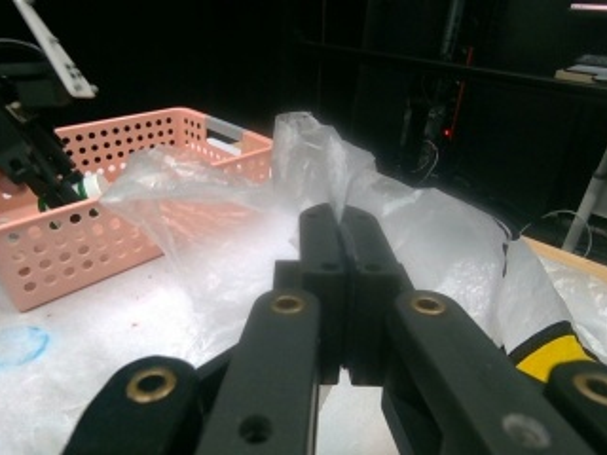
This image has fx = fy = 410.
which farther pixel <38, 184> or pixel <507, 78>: pixel <507, 78>
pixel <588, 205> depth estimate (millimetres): 1422
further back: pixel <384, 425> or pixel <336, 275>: pixel <384, 425>
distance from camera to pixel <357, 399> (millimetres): 267
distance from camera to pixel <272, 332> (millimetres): 64
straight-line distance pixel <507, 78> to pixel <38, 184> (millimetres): 1031
